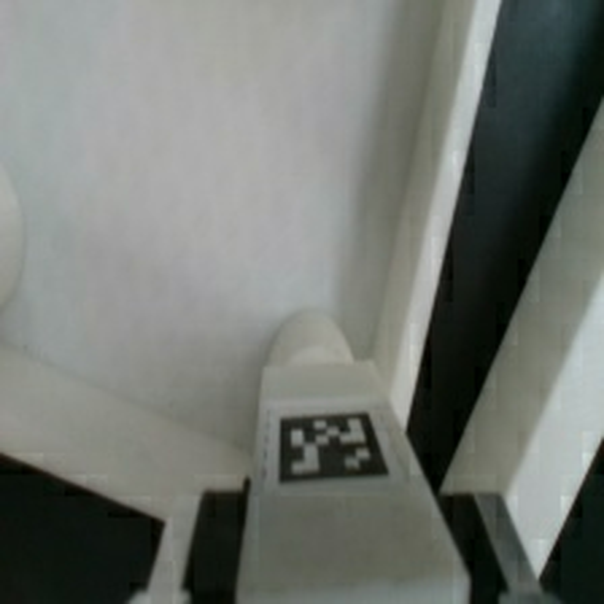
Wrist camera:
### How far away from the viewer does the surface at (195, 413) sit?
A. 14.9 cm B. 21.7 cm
A

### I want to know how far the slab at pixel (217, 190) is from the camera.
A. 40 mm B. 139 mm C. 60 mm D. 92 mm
B

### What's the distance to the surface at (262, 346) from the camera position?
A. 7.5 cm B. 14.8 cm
B

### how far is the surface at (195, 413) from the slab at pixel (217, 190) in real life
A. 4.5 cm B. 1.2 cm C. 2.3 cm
A

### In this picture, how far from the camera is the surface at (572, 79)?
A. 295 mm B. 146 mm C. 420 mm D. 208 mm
B

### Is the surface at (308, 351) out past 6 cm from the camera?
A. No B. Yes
B

